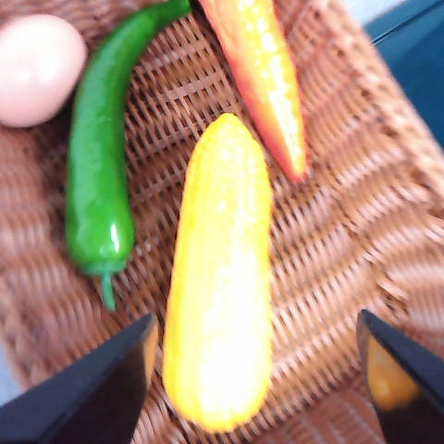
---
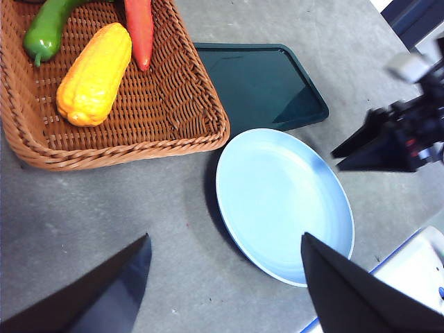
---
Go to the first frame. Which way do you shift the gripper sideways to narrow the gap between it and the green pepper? left
